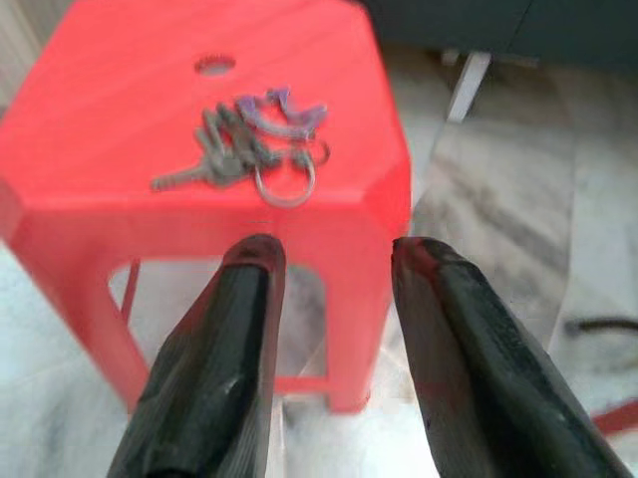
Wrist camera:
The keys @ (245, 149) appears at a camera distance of 0.21m.
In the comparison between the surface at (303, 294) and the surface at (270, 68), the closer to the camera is the surface at (270, 68).
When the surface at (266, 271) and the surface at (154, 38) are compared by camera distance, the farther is the surface at (154, 38).
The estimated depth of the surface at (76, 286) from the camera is 0.27m.
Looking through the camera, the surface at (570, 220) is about 0.79m away.
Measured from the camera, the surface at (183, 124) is 0.22m away.
